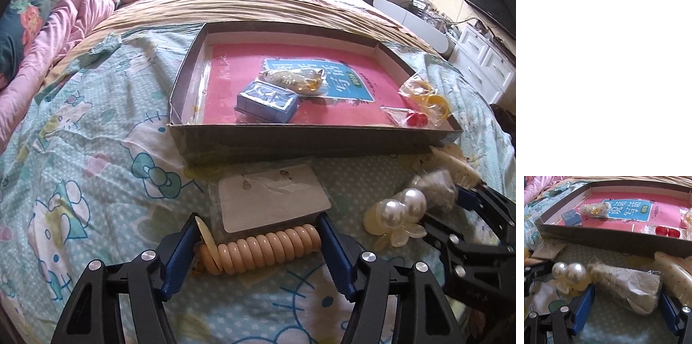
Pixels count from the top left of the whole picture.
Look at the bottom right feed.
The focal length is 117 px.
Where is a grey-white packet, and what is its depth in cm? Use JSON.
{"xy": [632, 290], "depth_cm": 9.3}
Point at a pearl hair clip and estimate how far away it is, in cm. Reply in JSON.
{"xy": [569, 273], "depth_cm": 10.4}
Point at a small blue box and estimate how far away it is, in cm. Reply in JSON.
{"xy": [571, 218], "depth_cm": 17.7}
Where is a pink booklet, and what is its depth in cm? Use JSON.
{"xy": [626, 212], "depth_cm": 21.3}
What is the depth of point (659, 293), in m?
0.096
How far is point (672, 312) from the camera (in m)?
0.074
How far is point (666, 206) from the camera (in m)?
0.220
